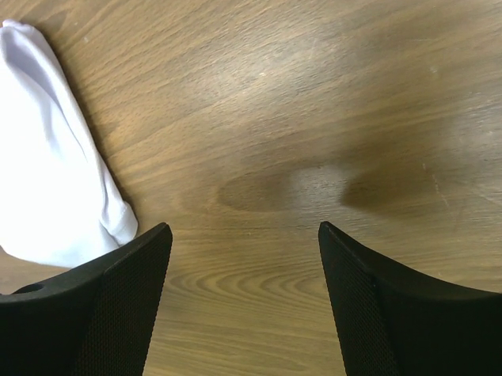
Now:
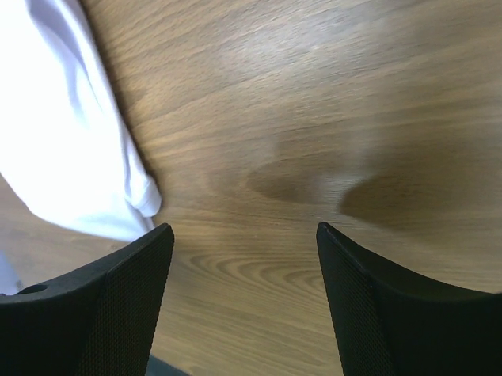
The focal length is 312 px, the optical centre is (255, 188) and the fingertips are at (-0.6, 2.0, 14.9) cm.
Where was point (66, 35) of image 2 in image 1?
[41, 78]
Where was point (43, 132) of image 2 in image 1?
[18, 170]
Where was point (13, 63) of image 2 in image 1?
out of view
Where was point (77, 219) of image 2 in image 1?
[54, 253]
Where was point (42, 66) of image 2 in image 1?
[18, 107]
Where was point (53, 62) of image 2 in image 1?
[29, 103]
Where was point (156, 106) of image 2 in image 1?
[128, 136]
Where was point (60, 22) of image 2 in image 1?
[35, 67]
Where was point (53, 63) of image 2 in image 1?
[29, 104]
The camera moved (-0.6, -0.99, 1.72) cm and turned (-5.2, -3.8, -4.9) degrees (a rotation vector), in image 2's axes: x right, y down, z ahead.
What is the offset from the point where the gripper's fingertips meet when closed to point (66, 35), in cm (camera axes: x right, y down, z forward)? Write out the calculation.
Match in image 1: (41, 78)
Lens distortion: small
Corrected for the turn = (41, 78) rotated by (5.2, 3.8, 4.9) degrees = (74, 33)
Shift in x = 74 - 66 = 8 px, too small to triangulate
Depth by eye ≈ 18.3 cm
Right of the camera ≈ -11.3 cm
Down from the camera ≈ -9.1 cm
Offset = (right, down, depth) - fingertips = (-11.3, -9.1, 18.3) - (-0.6, 2.0, 14.9) = (-10.7, -11.1, 3.4) cm
Between the fingers? no
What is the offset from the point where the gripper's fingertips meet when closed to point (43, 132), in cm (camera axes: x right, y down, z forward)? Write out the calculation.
Match in image 1: (18, 170)
Lens distortion: small
Corrected for the turn = (18, 170) rotated by (5.2, 3.8, 4.9) degrees = (50, 124)
Shift in y = 124 - 132 = -8 px, too small to triangulate
Depth by eye ≈ 24.6 cm
Right of the camera ≈ -17.0 cm
Down from the camera ≈ -4.5 cm
Offset = (right, down, depth) - fingertips = (-17.0, -4.5, 24.6) - (-0.6, 2.0, 14.9) = (-16.4, -6.5, 9.7) cm
Between the fingers? no
